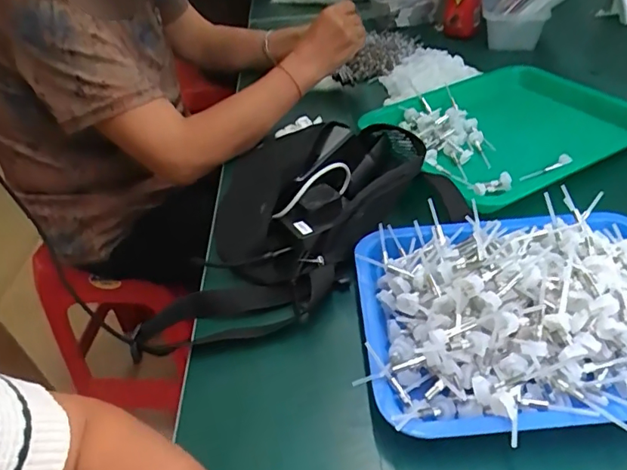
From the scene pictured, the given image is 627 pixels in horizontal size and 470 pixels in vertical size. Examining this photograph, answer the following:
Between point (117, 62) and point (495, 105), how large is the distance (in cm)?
51.9

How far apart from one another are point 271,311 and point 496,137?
409 mm

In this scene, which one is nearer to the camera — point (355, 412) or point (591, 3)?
point (355, 412)

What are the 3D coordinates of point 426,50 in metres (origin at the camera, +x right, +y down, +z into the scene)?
(0.206, -0.336, 0.929)

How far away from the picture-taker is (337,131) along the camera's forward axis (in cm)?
63.0

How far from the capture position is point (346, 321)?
1.571ft

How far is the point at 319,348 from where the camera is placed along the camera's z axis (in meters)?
0.466

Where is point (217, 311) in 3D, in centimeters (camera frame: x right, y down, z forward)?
(-8.9, 7.2, 48.3)

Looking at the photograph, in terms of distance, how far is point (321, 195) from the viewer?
0.533 metres

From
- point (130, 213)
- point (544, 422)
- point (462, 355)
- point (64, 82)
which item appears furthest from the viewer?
point (130, 213)

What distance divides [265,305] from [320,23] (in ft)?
1.479

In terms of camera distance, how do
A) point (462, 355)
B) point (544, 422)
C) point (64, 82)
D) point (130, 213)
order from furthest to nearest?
point (130, 213) → point (64, 82) → point (462, 355) → point (544, 422)

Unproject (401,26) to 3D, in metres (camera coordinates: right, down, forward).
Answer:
(0.190, -0.450, 1.103)

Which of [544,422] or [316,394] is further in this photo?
[316,394]

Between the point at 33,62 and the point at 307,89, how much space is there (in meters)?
0.357

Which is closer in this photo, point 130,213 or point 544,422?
point 544,422

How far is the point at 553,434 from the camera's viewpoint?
351mm

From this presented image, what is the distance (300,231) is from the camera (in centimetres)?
51.3

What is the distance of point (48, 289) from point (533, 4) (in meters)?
1.071

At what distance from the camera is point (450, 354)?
0.373 metres

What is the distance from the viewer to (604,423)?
337 mm

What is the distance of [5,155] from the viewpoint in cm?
80.3

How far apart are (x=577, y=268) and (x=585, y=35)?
73.9cm
